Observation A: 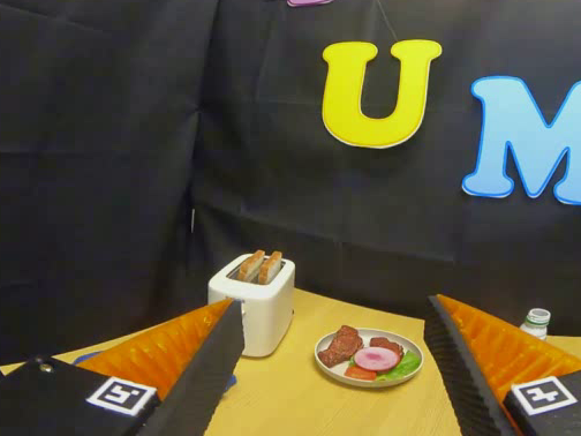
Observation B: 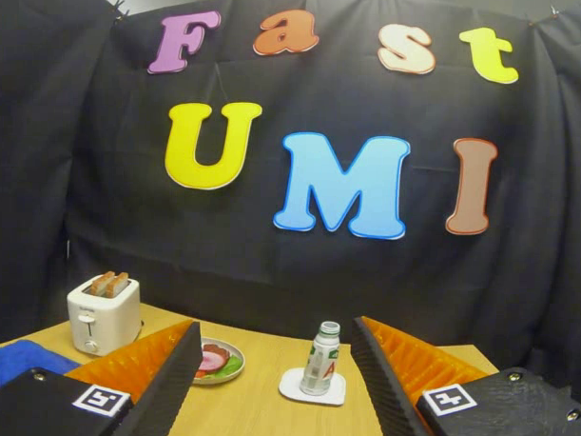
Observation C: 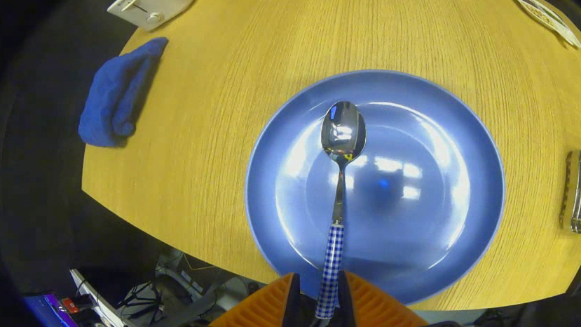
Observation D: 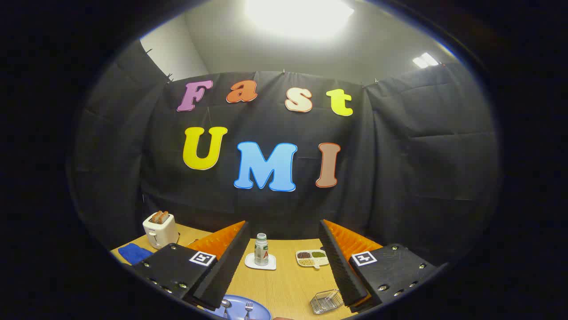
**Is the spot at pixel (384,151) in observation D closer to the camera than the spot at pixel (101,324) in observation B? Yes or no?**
no

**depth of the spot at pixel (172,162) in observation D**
about 29.9 inches

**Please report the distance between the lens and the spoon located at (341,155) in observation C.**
about 6.9 inches

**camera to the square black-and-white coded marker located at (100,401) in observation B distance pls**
about 2.3 inches

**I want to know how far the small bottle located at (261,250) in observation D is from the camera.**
about 18.8 inches

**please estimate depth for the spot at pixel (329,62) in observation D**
about 58.1 inches

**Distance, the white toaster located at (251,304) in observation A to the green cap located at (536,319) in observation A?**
about 17.4 inches

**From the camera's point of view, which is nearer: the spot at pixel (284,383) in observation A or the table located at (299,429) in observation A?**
the table located at (299,429) in observation A

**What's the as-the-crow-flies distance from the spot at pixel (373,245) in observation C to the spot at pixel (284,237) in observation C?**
about 2.9 inches

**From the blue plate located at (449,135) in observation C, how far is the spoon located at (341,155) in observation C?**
about 3.6 inches

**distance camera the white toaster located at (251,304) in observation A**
about 23.4 inches

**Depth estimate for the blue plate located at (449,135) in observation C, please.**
about 6.0 inches

